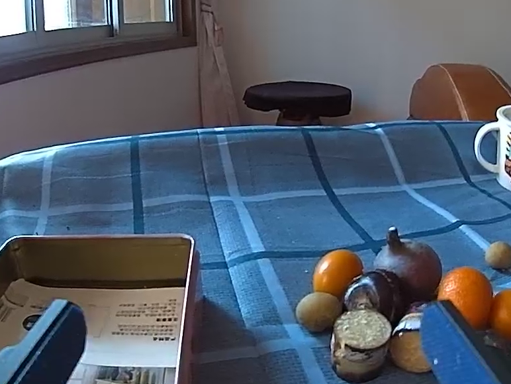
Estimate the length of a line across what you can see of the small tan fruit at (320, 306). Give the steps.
Real span ≈ 2.7 cm
Opposite edges: (306, 328), (329, 293)
Span in pixels = √((329 − 306)² + (328 − 293)²) = 42 px
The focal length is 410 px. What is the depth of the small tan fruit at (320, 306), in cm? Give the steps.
Distance = focal length × real span / span in pixels = 410 × 2.7 / 42 = 26.4 cm
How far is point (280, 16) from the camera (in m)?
2.43
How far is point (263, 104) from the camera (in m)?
2.13
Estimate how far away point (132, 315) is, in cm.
26.3
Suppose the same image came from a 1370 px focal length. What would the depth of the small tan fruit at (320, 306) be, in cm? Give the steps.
Distance = focal length × real span / span in pixels = 1370 × 2.7 / 42 = 88.1 cm
